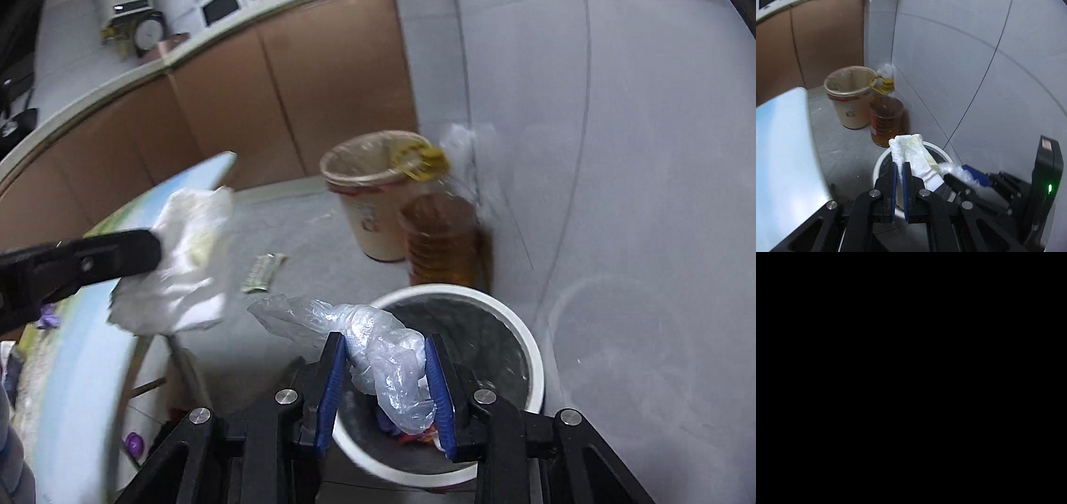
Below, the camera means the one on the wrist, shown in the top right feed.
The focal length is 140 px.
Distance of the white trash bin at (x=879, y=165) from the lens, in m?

Maybe 0.369 meters.

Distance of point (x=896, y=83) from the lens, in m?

Maybe 0.756 meters.

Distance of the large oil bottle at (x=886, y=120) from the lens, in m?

Maybe 0.571 meters.

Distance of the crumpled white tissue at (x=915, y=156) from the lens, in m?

Maybe 0.144 meters.

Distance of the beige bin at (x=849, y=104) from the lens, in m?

Maybe 0.581 meters.

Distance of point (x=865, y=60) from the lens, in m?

Maybe 0.770 meters.

